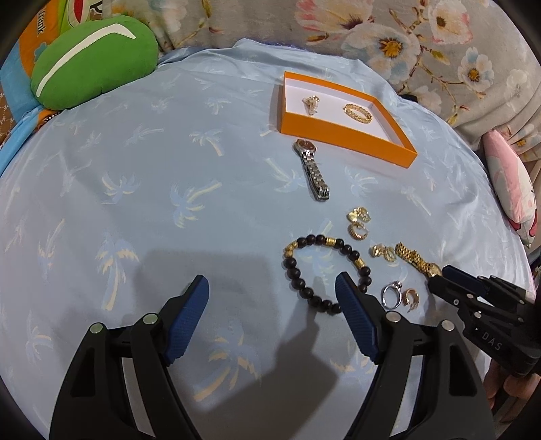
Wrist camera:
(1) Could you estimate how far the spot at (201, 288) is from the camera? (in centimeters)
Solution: 10.3 centimeters
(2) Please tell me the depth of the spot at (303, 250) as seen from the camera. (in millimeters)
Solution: 152 millimeters
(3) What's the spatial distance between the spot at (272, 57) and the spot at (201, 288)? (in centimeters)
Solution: 48.5 centimeters
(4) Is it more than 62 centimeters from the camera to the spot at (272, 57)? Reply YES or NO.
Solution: NO
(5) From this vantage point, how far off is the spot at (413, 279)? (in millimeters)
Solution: 153 millimeters
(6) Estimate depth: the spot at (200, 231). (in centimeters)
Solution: 14.6 centimeters
